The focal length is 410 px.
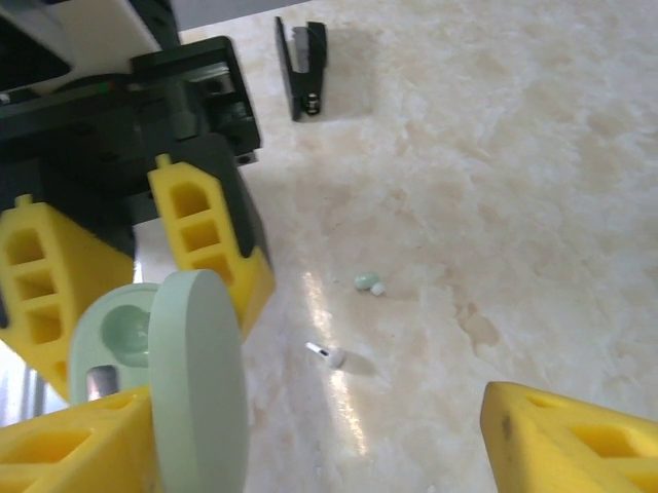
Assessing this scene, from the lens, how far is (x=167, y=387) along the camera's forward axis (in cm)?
7.7

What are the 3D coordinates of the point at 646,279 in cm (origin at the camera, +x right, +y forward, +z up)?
(27.2, 34.3, -2.5)

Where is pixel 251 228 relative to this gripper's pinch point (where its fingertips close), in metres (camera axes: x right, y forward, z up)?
(-0.024, 0.029, 0.042)

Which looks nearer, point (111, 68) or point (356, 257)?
point (111, 68)

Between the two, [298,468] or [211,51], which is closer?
[211,51]

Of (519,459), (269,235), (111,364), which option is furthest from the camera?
(269,235)

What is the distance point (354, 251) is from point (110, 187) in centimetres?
24.9

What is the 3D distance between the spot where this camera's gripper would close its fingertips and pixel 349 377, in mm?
240

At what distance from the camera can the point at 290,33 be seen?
546mm

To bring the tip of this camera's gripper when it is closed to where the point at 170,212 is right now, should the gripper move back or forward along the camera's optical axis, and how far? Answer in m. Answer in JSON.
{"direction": "forward", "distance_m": 0.027}

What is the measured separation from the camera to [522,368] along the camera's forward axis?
1.038ft

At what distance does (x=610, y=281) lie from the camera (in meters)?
0.344

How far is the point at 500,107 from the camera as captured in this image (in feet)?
1.481

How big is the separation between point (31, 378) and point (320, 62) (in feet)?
1.417

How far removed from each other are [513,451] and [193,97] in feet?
0.421

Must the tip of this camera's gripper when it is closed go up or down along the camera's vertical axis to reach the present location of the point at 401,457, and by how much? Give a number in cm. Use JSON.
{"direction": "down", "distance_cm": 11.5}

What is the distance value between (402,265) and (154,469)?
305mm

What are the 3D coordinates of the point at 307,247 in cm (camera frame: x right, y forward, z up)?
(-2.0, 38.4, 0.4)

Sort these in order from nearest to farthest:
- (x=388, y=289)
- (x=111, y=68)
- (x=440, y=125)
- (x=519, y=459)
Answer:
(x=519, y=459)
(x=111, y=68)
(x=388, y=289)
(x=440, y=125)

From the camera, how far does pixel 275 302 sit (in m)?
0.359

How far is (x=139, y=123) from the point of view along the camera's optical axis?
4.84 inches

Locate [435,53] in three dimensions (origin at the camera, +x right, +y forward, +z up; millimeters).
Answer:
(133, 504, 247)

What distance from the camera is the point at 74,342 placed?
0.109m

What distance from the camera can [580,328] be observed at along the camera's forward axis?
328 millimetres

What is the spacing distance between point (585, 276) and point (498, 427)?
1.056ft

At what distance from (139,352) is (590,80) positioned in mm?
547

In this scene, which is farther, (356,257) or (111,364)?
(356,257)
